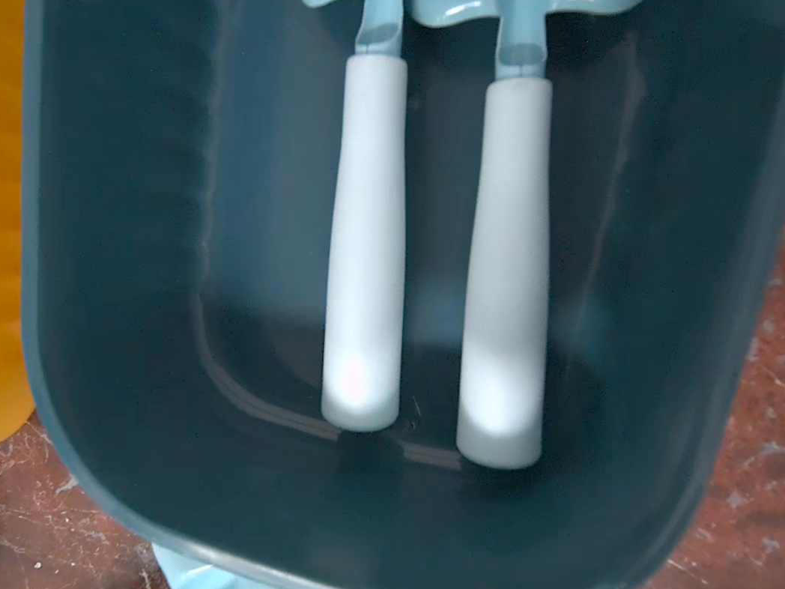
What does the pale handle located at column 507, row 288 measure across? 2.2 cm
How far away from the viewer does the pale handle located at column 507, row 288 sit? 14.2 cm
